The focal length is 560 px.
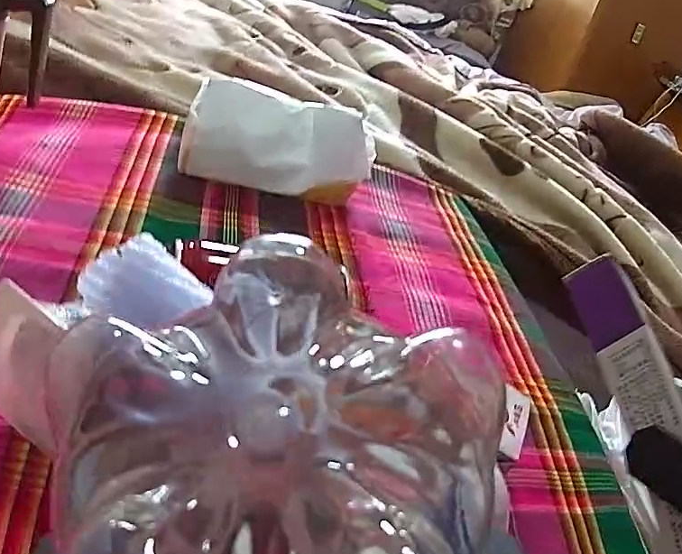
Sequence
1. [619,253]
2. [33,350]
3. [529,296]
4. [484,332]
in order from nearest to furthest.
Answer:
[33,350]
[484,332]
[529,296]
[619,253]

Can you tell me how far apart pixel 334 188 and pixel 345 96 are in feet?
1.684

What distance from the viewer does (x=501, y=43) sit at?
100.70 inches

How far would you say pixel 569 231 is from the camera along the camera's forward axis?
0.755 metres

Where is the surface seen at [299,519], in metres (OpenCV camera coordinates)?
(-0.005, 0.034, 0.072)

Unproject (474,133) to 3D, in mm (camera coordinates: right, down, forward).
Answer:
(212, -228, 842)

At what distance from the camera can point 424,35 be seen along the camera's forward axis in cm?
220.2

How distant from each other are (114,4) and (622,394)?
3.205 feet

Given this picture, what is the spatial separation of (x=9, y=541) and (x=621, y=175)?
1.367 m

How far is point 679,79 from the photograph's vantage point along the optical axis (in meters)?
1.686

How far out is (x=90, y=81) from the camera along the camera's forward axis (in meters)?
0.563

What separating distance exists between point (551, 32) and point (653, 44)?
461 mm

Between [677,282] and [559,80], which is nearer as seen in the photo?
[677,282]

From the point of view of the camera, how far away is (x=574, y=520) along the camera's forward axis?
263 mm

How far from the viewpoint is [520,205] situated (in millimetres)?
768

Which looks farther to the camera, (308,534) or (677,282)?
(677,282)

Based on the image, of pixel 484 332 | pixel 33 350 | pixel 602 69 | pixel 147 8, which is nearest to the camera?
pixel 33 350

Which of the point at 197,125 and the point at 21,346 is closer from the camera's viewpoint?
the point at 21,346

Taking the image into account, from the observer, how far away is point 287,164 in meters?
0.383

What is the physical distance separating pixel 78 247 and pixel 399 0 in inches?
96.19

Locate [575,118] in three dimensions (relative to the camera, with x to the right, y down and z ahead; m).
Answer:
(0.652, -0.447, 1.406)

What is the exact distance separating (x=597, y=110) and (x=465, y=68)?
0.533 meters

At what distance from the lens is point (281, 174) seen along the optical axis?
0.380 metres
